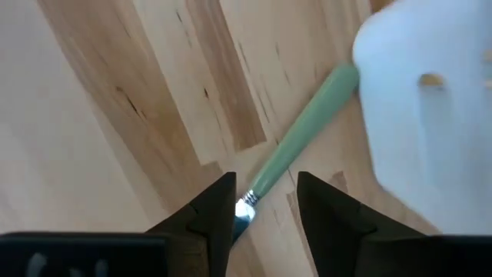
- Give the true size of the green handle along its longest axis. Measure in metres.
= 0.100
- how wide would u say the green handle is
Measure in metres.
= 0.015
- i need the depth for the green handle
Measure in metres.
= 0.155
